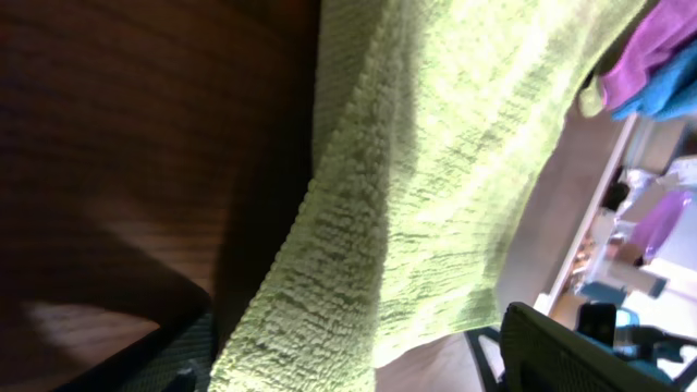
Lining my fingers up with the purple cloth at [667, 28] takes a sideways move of 0.265 m right.
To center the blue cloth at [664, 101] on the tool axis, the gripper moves 0.310 m right and 0.004 m up.
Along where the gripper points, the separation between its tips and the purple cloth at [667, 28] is 0.256 m.
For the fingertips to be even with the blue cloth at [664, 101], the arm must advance 0.282 m.
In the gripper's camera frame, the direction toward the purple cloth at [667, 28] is up.
